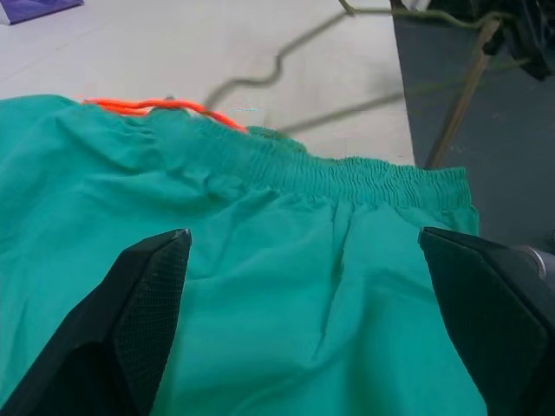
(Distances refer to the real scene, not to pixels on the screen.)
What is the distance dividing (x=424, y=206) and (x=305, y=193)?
0.187 ft

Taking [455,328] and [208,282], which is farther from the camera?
[208,282]

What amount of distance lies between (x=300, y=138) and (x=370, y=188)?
0.278 ft

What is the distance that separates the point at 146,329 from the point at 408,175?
14.6 cm

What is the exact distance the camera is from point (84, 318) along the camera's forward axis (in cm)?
6.2

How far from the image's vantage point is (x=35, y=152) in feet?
0.52

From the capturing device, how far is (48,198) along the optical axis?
0.512 ft

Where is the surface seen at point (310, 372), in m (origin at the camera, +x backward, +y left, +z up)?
(-0.108, -0.011, -0.052)

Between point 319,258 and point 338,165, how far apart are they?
0.07 meters

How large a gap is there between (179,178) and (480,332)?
0.430 feet

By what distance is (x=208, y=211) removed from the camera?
0.16 meters

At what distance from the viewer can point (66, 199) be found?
0.508 feet

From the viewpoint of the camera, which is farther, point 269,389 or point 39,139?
point 39,139

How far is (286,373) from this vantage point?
0.351 feet

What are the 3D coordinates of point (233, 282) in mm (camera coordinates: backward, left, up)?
(-119, 14, -25)

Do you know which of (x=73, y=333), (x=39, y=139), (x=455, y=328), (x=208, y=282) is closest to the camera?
(x=73, y=333)

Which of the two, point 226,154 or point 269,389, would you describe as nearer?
point 269,389

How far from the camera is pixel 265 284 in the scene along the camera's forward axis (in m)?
0.12

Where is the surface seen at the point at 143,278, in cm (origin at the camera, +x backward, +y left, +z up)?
(-7.0, 2.7, -1.4)

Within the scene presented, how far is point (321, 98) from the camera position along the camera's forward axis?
0.28 metres

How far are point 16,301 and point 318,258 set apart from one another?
117 millimetres

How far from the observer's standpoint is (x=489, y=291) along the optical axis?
7.2 cm

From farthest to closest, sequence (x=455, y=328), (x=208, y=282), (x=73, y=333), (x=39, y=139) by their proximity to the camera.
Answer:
(x=39, y=139)
(x=208, y=282)
(x=455, y=328)
(x=73, y=333)
